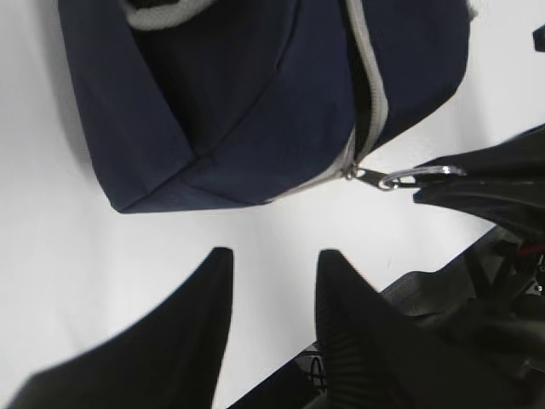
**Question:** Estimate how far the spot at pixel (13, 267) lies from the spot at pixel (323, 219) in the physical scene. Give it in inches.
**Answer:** 10.6 inches.

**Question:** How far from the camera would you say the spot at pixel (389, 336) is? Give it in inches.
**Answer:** 2.9 inches.

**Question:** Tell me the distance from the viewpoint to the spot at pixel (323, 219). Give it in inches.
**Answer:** 16.9 inches.

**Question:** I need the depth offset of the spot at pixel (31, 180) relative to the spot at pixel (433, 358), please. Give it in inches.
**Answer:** 9.1 inches.

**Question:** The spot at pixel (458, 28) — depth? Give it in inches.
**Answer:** 9.7 inches.

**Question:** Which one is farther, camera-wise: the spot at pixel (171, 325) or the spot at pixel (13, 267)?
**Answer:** The spot at pixel (13, 267).

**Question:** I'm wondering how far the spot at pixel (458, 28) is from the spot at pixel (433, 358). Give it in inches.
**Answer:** 9.1 inches.

